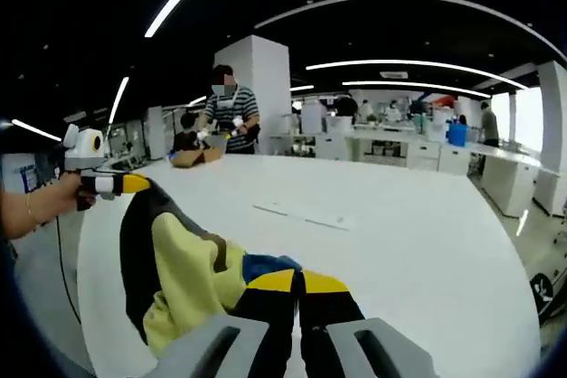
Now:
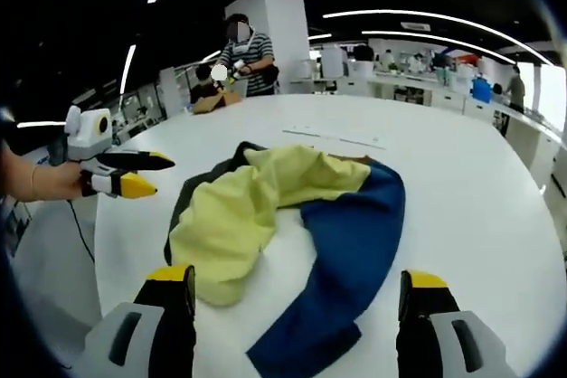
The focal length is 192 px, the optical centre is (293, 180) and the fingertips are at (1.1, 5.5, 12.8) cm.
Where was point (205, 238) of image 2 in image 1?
[177, 329]
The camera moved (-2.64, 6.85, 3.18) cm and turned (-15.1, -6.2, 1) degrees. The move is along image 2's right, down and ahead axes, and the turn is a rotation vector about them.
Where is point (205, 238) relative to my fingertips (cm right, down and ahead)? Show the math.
Match in image 1: (177, 329)
Lens distortion: too large to triangulate
Estimated depth ≈ 16.8 cm
Right of the camera ≈ -8.6 cm
Down from the camera ≈ 5.7 cm
Offset = (right, down, depth) − fingertips = (-8.6, 5.7, 16.8) − (1.1, 5.5, 12.8) = (-9.7, 0.2, 4.0) cm
Between the fingers? no
